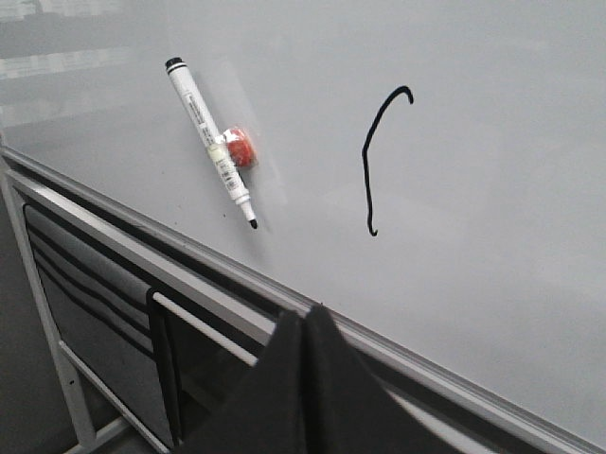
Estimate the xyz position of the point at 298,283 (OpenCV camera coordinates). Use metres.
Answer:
(-0.006, 0.052, 0.365)

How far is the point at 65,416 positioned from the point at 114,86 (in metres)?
0.986

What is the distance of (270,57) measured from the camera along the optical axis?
0.310m

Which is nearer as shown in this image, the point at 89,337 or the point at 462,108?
the point at 462,108

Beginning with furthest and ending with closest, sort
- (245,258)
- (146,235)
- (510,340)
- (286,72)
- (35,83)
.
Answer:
1. (35,83)
2. (146,235)
3. (245,258)
4. (286,72)
5. (510,340)

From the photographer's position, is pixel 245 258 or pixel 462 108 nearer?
pixel 462 108

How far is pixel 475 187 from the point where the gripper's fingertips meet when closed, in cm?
16.2

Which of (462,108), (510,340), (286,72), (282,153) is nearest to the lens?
(462,108)

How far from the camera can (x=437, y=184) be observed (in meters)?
0.259

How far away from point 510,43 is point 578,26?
0.090 feet

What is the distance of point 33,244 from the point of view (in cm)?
84.6

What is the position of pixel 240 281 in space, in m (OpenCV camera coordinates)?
(-0.059, 0.057, 0.411)

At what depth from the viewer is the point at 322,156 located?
1.008 ft

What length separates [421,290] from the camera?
0.946 feet

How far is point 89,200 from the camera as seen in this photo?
599 mm

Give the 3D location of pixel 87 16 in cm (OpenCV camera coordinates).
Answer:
(-21.4, -19.7, 45.8)

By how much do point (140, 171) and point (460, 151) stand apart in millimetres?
349

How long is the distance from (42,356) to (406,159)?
1.057m

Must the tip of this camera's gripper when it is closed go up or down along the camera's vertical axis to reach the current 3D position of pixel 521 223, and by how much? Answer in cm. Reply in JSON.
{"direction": "up", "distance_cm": 2.9}

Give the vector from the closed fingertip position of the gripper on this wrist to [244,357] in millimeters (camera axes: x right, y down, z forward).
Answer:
(-62, 107, 344)

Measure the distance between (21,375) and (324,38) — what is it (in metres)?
1.072

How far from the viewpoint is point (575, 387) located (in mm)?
245

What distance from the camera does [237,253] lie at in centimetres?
41.0

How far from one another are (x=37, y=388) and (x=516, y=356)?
1118 mm

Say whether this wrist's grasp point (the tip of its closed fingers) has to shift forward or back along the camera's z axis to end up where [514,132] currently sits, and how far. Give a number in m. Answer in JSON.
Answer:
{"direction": "forward", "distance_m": 0.106}

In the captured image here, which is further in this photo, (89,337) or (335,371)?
(89,337)

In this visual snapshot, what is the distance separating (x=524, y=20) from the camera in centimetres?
20.6
